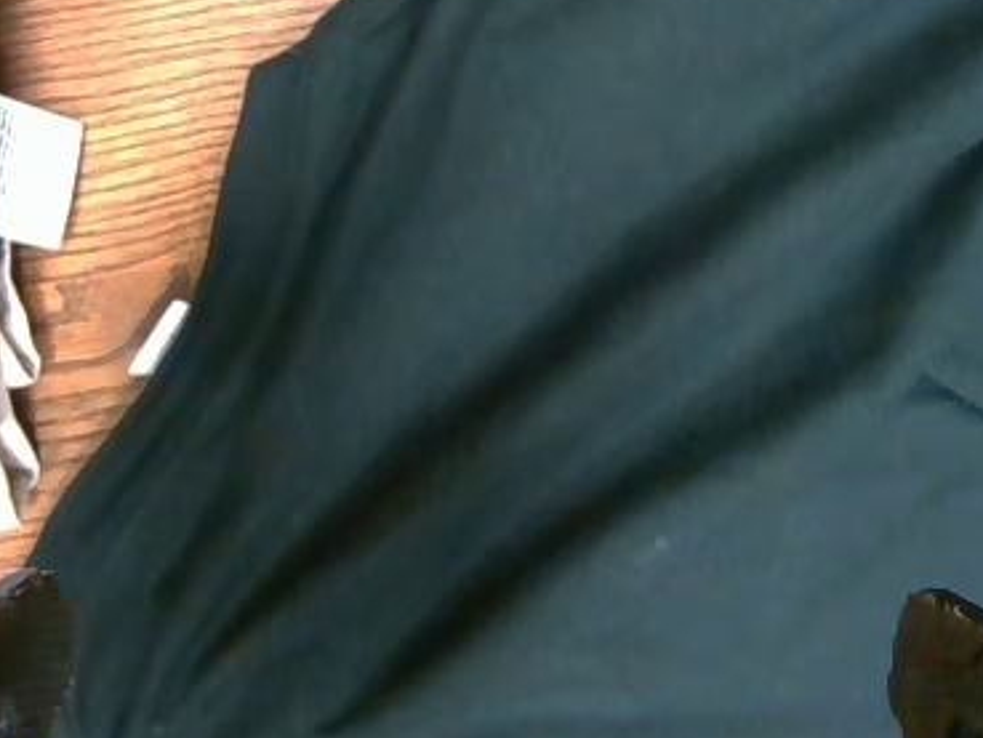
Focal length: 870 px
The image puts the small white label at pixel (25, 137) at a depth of 23.7 centimeters.
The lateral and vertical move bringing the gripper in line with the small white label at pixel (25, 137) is 12.7 centimeters to the left and 1.2 centimeters up.
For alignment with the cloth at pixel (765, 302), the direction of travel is right.
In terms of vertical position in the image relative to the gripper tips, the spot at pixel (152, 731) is further down.
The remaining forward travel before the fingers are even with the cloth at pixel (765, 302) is 16.4 centimeters.
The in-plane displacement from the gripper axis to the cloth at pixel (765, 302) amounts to 8.4 centimeters to the right and 3.8 centimeters down.
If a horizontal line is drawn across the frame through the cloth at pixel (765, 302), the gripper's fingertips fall below it.
